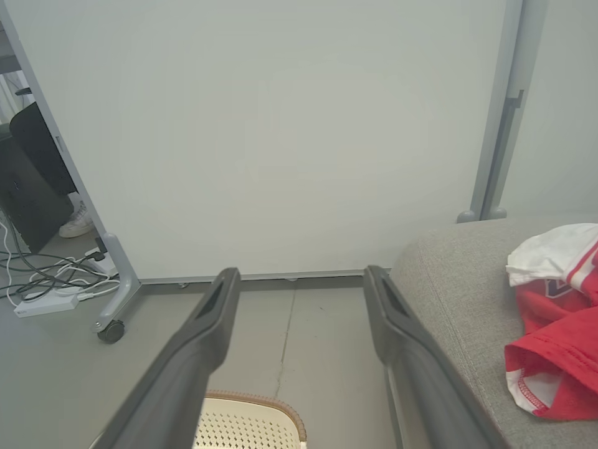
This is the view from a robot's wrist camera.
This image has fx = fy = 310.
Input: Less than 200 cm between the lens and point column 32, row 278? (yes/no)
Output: yes
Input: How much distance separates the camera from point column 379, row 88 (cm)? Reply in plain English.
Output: Point column 379, row 88 is at a depth of 62.2 cm.
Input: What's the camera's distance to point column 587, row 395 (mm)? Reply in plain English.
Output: Measured from the camera, point column 587, row 395 is 197 mm away.
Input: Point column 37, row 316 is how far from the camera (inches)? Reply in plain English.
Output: Seen from the camera, point column 37, row 316 lies at a depth of 36.7 in.
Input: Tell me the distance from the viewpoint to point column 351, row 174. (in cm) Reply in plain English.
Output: Point column 351, row 174 appears at a camera distance of 71.5 cm.
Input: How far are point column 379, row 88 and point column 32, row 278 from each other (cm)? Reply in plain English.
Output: Measured point to point, point column 379, row 88 and point column 32, row 278 are 134.6 cm apart.
